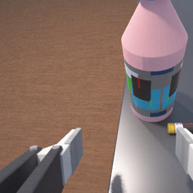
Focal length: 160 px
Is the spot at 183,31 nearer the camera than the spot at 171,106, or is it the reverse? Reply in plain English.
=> Of the spot at 183,31 and the spot at 171,106, the camera is closer to the spot at 183,31.
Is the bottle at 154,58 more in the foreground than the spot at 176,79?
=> yes
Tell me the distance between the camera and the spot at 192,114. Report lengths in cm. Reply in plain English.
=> From where the picture was taken, the spot at 192,114 is about 22.4 cm away.
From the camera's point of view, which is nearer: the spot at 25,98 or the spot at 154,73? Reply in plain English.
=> Looking at the spot at 25,98 and the spot at 154,73, the camera sits closer to the spot at 154,73.
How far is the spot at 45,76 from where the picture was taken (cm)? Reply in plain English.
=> The depth of the spot at 45,76 is 153.8 cm.
